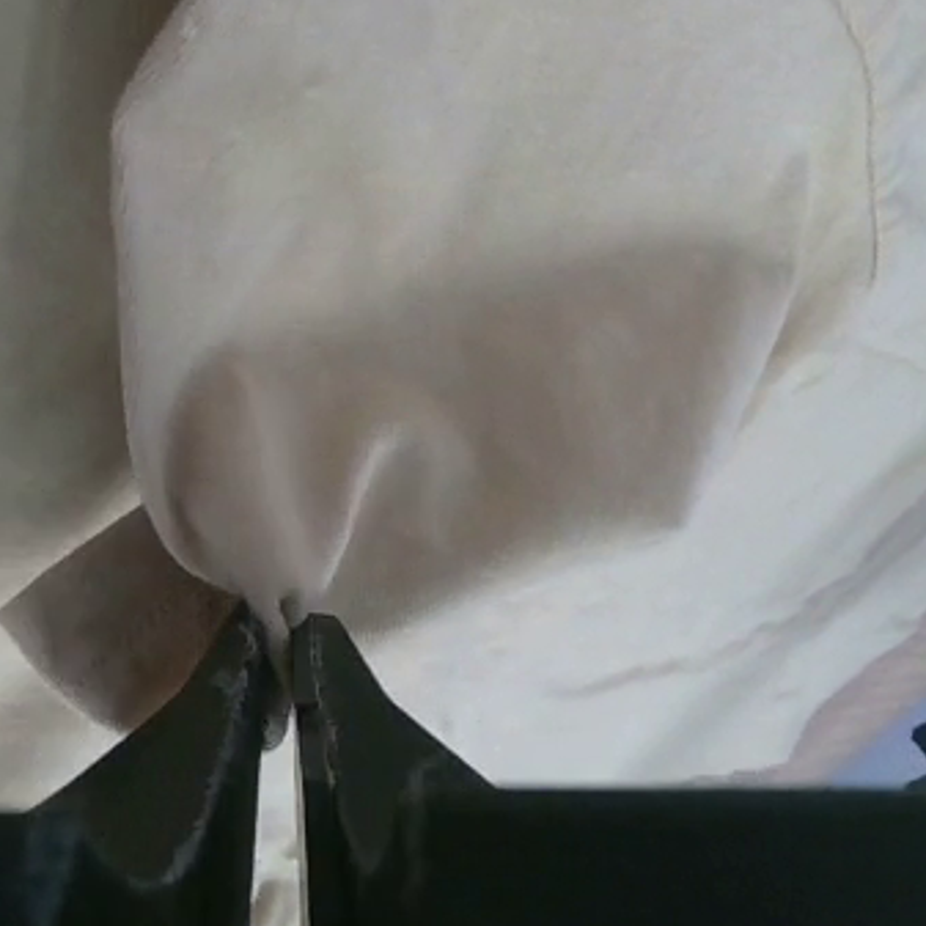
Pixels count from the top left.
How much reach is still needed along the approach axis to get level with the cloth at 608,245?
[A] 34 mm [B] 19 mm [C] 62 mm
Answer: [C]
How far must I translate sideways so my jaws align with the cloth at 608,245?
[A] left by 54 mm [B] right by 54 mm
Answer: [B]
